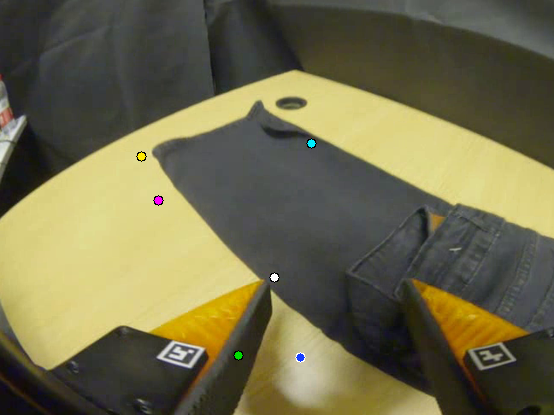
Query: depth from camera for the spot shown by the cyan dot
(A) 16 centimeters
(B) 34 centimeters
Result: B
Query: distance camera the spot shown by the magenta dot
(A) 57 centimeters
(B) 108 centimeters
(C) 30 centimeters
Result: C
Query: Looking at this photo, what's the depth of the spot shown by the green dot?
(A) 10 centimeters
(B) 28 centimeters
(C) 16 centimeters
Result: A
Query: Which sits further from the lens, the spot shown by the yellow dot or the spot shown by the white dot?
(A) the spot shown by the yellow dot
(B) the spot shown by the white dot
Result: A
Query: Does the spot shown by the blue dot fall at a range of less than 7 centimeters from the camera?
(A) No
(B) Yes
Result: A
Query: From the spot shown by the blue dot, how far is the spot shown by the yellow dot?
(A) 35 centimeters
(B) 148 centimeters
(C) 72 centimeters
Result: A
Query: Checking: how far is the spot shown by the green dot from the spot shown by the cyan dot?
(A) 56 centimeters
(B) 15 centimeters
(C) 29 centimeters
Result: C
